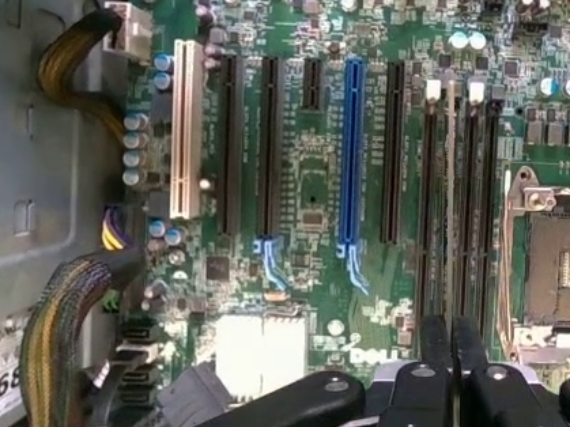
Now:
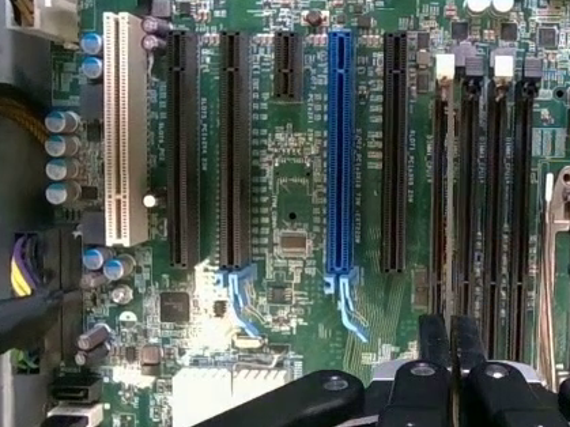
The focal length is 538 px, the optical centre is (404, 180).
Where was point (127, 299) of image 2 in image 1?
[180, 261]
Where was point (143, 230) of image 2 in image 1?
[196, 207]
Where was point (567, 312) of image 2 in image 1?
[521, 278]
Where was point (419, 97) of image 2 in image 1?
[413, 111]
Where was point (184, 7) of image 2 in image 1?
[233, 36]
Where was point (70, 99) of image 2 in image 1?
[141, 104]
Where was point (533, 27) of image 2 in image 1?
[501, 60]
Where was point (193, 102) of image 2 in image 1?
[239, 109]
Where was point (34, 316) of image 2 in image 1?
[135, 261]
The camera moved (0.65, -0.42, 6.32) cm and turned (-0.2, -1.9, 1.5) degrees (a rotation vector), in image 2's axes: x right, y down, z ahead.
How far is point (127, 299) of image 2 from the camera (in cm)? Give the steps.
Same point in image 1: (180, 261)
Lens distortion: small
With the camera's turn undone = (180, 261) rotated by (0.2, 1.9, -1.5) degrees = (203, 264)
Shift in x = 203 − 127 = 76 px
Pixels from centre = 203 − 404 = -201 px
Depth = (focal length × move right − pixels from centre × move ahead) / shift = (538 × 0.65 − (-201) × 6.32) / 76 = (349.7 − (-1270.32)) / 76 = 1620.02 / 76 = 21.3 cm
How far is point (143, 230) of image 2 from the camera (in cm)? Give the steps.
Same point in image 1: (196, 207)
Lens distortion: small
With the camera's turn undone = (196, 207) rotated by (0.2, 1.9, -1.5) degrees = (217, 210)
Shift in x = 217 − 143 = 74 px
Pixels from centre = 217 − 404 = -187 px
Depth = (focal length × move right − pixels from centre × move ahead) / shift = (538 × 0.65 − (-187) × 6.32) / 74 = (349.7 − (-1181.84)) / 74 = 1531.54 / 74 = 20.7 cm
